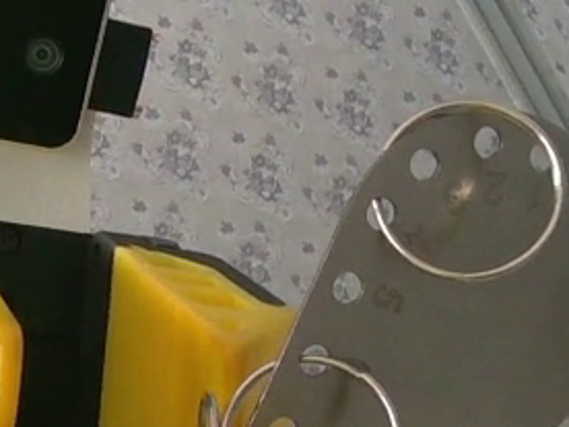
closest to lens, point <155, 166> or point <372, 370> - point <372, 370>
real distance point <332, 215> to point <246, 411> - 28 inches
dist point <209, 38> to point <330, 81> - 5 inches
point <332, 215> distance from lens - 32 inches
